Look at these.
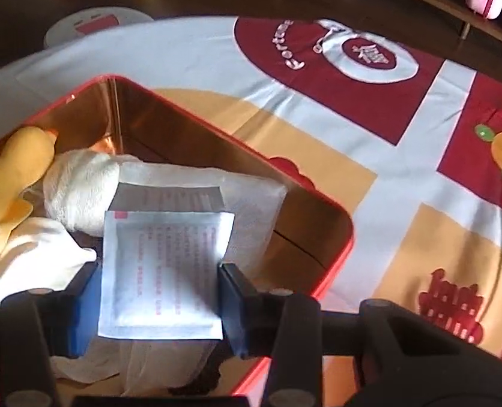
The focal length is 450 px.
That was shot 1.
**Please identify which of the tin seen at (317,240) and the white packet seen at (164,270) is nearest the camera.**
Going with the white packet.

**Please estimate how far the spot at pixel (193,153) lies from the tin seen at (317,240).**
Around 9.1 cm.

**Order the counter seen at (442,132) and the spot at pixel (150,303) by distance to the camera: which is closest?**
The nearer one is the spot at pixel (150,303).

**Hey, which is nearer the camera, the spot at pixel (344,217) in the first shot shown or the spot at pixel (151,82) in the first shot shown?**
The spot at pixel (344,217) in the first shot shown is nearer the lens.

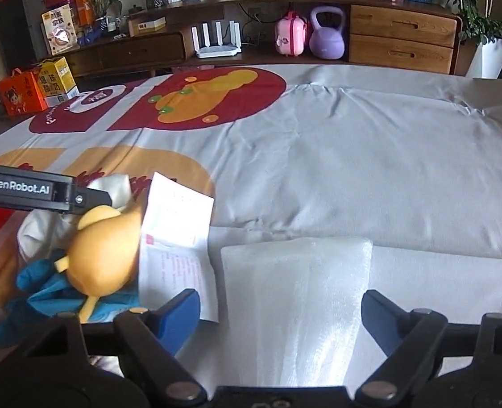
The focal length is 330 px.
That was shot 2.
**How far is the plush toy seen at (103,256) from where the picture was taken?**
The camera is 17.3 cm from the plush toy seen at (103,256).

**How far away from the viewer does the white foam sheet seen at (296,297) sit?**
Close to 19.2 cm.

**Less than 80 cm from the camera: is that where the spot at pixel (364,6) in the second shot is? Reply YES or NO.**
NO

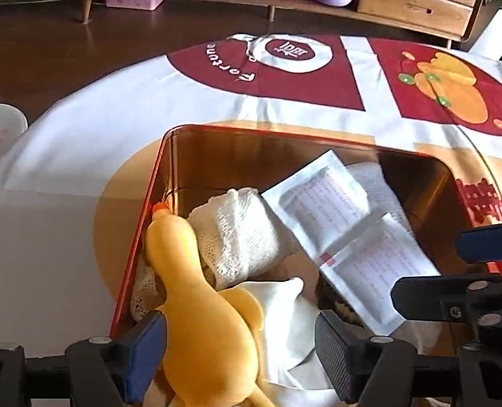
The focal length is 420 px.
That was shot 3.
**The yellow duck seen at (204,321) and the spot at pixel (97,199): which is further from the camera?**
The more distant is the spot at pixel (97,199).

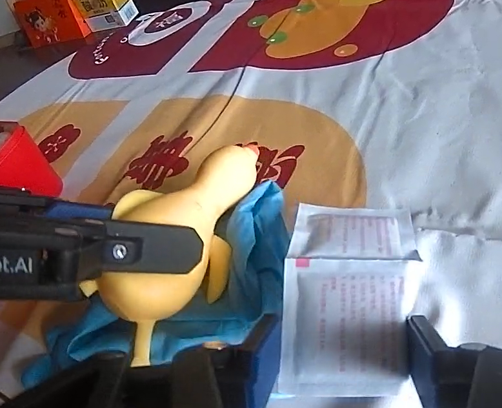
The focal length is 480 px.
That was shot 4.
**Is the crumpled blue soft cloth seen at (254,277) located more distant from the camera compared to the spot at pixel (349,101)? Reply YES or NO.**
NO

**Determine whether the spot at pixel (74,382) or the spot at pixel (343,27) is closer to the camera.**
It looks like the spot at pixel (74,382) is nearer.

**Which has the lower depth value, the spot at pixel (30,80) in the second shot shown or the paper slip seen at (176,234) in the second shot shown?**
The nearer one is the paper slip seen at (176,234) in the second shot shown.

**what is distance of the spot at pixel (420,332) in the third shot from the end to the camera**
Maybe 7.4 cm.

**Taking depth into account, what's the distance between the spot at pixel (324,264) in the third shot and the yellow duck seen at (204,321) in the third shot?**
About 7.1 cm.

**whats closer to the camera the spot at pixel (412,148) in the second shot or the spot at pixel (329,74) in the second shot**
the spot at pixel (412,148) in the second shot

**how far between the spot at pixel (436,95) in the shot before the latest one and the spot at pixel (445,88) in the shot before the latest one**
Looks like 3.3 cm.

